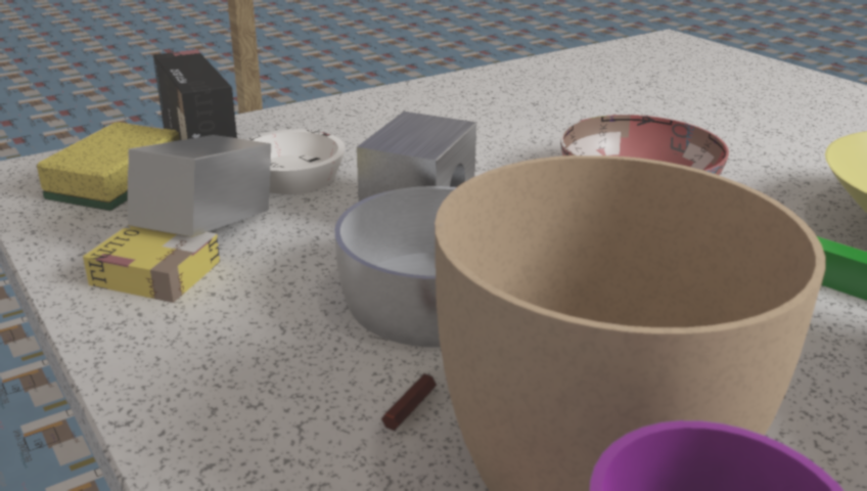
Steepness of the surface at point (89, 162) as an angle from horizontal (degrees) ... 0
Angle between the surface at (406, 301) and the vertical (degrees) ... 3
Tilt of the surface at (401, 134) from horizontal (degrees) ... 0
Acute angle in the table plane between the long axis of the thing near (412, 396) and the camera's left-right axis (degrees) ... 60
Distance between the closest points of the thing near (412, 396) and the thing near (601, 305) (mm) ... 23
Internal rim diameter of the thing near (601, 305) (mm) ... 132
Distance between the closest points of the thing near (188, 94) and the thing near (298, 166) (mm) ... 6
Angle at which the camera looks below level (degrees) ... 28
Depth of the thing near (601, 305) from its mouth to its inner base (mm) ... 104
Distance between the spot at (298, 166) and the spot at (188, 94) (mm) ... 89
